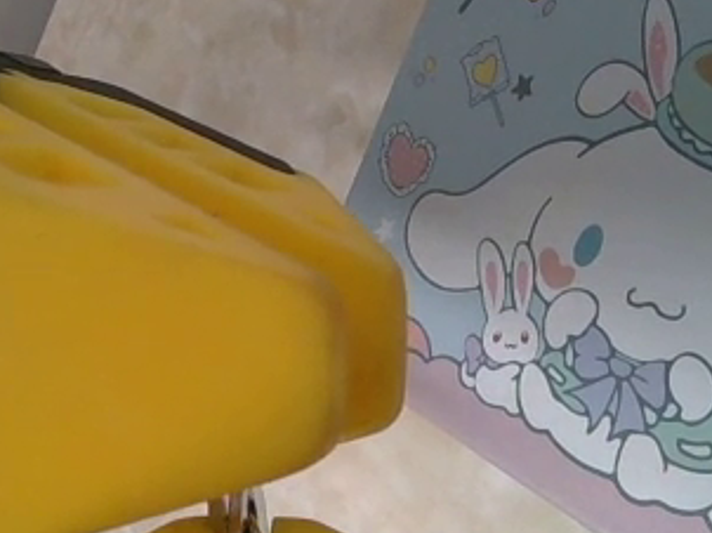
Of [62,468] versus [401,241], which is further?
[401,241]

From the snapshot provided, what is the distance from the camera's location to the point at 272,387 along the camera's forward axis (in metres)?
0.073

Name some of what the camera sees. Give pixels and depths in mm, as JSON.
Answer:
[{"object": "key", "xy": [236, 529], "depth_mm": 86}]

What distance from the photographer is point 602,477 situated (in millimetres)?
169

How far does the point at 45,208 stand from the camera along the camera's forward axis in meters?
0.067

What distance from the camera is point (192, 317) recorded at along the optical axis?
0.070 meters

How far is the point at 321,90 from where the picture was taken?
38.3 cm

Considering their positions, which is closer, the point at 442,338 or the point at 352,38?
the point at 442,338

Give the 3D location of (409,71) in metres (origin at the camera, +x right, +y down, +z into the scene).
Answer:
(0.013, -0.048, 0.231)

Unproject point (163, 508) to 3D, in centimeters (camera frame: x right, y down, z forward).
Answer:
(-1.5, 1.9, 7.1)

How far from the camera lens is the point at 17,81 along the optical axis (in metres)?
0.108

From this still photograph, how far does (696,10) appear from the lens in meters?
0.176

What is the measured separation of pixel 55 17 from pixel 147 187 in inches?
24.06

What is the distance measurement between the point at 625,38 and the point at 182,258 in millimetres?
140

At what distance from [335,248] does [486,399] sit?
11.3cm

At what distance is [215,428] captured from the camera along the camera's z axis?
0.072 meters

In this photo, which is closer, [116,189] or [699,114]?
[116,189]
